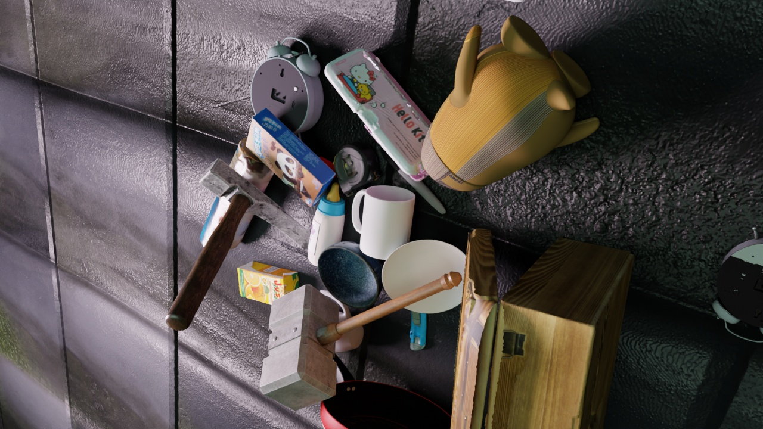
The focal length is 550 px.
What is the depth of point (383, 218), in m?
0.79
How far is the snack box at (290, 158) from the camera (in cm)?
86.7
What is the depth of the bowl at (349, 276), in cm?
87.1
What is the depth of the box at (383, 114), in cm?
75.9
